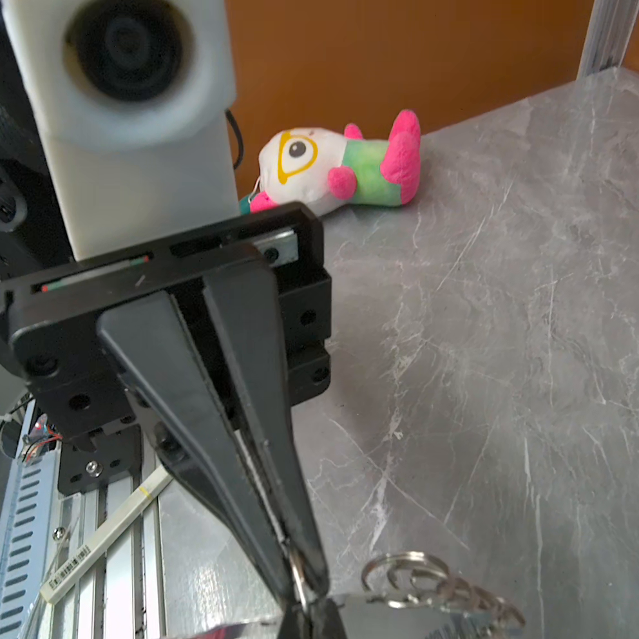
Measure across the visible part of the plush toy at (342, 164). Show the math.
True span ≈ 17.7 cm
Opposite edges: (259, 175), (419, 155)
Span in the image = √((419 - 259)² + (175 - 155)²) = 161 px
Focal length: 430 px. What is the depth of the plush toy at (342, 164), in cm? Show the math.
Distance from the camera = focal length · true span / span in the image = 430 · 17.7 / 161 = 47.3 cm
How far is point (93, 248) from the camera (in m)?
0.126
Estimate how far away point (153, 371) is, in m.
0.107
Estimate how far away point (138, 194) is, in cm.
11.8
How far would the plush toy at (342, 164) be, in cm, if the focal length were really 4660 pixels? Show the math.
Distance from the camera = focal length · true span / span in the image = 4660 · 17.7 / 161 = 512.3 cm
